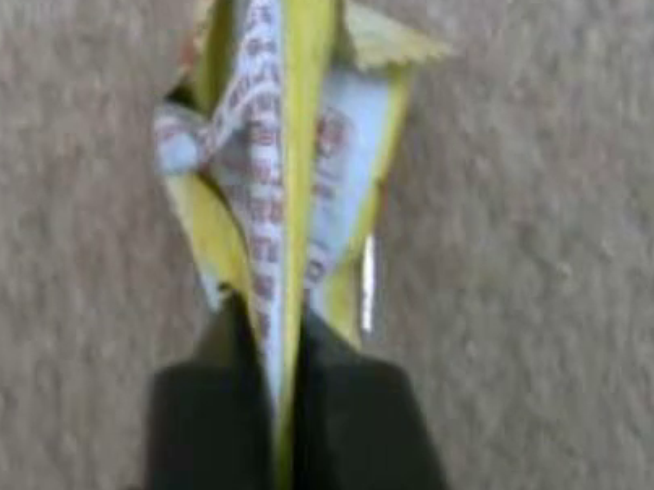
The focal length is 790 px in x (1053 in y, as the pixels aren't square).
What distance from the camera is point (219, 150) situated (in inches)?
4.98

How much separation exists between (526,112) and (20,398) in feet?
0.292

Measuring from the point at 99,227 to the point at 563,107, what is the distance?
77 mm

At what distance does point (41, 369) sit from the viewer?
4.66 inches

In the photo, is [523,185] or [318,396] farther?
[523,185]

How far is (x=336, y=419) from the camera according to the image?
10.4cm

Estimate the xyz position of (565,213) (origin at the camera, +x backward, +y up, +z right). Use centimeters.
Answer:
(-13.2, 0.3, 3.7)

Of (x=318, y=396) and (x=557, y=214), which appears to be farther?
(x=557, y=214)

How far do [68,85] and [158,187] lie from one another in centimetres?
2.1

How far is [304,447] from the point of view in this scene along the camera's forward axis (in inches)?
4.25

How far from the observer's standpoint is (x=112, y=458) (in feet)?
0.384

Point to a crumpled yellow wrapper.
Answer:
(283, 145)

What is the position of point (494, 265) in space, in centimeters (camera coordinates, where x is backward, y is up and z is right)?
(-13.0, -0.3, 2.6)

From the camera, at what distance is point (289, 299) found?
11.6cm

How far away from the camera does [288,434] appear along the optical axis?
113 millimetres

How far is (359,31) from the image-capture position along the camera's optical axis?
0.431ft

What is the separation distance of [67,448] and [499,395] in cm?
6.7
